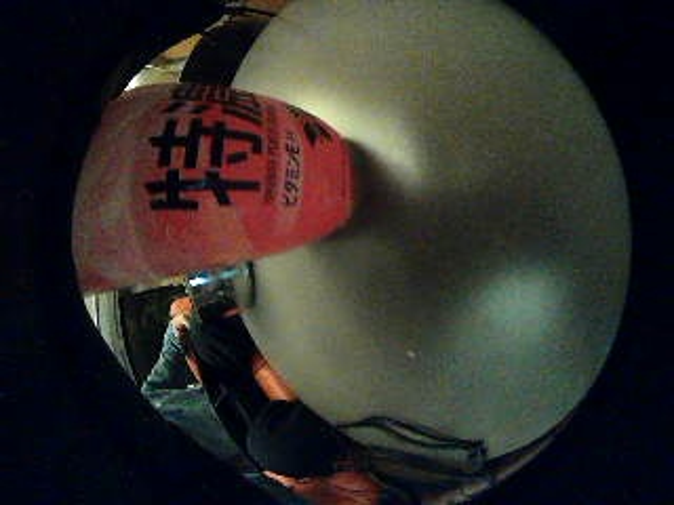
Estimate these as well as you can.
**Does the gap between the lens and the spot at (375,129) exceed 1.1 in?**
Yes

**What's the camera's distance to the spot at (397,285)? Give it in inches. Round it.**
3 in

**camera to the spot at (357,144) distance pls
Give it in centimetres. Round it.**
7 cm

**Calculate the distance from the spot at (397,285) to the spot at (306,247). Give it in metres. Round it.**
0.06 m

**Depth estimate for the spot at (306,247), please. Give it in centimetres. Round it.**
10 cm

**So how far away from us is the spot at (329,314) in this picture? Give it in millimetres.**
96 mm

